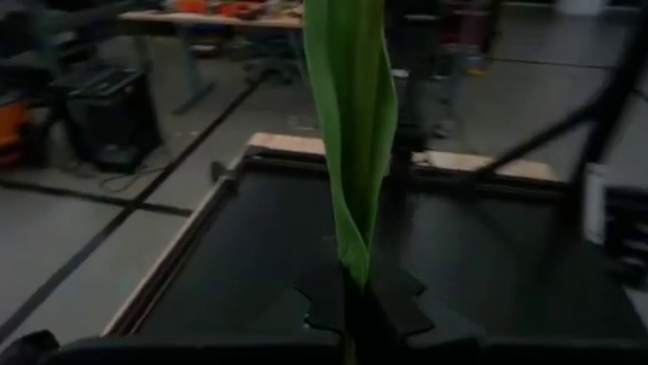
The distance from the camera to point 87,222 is 212 centimetres.
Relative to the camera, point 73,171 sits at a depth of 256 centimetres.
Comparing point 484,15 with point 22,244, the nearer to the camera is point 22,244.
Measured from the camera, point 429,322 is 6 centimetres away.
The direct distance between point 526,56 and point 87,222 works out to 486 centimetres.
